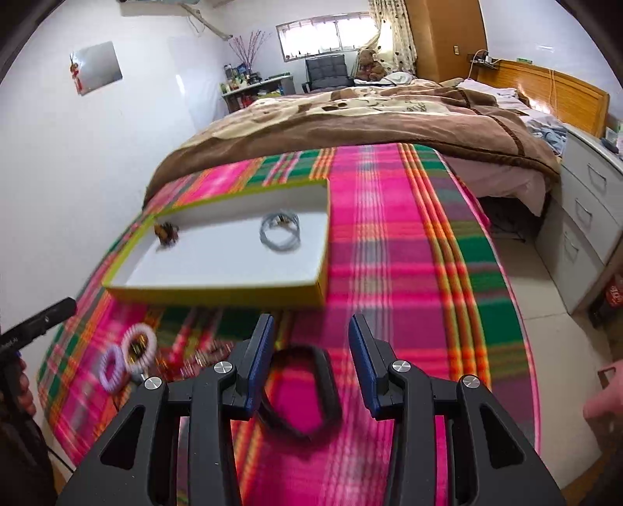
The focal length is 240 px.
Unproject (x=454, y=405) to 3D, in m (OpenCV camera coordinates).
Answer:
(0.050, 0.050, 0.060)

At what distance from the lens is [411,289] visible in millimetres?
176

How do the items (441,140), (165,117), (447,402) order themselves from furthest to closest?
(165,117) > (441,140) > (447,402)

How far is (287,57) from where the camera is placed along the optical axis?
2.100 metres

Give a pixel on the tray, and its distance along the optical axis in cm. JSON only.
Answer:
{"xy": [218, 293], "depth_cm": 17.8}

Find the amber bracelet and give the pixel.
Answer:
(166,231)

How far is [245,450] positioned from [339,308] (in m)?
0.125

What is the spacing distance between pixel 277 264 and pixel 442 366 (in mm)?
165

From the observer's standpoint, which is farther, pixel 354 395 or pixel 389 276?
pixel 389 276

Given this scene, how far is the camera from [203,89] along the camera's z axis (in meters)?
1.827

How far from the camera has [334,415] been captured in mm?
116

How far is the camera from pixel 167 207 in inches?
15.96

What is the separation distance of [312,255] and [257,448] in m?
0.167

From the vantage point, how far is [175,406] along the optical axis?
0.061 metres

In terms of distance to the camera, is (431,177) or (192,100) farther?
(192,100)

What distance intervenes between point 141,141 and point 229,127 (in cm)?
102.4

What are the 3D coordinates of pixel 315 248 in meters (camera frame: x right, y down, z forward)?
(0.005, -0.012, 0.229)

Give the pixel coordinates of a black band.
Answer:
(300,389)

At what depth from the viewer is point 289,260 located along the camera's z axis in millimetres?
224

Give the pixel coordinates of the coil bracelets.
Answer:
(138,347)

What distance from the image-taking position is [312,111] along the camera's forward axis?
0.907 m
